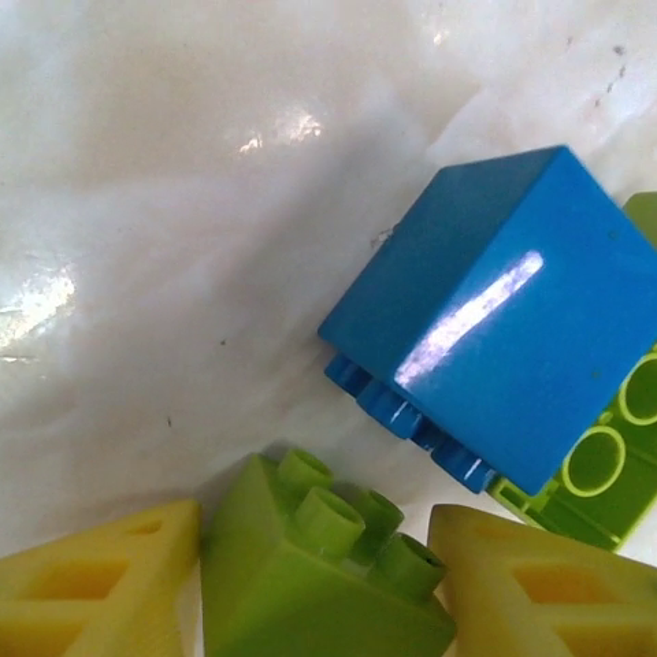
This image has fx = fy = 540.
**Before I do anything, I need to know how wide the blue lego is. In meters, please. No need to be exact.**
0.04

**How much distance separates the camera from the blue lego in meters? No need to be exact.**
0.07

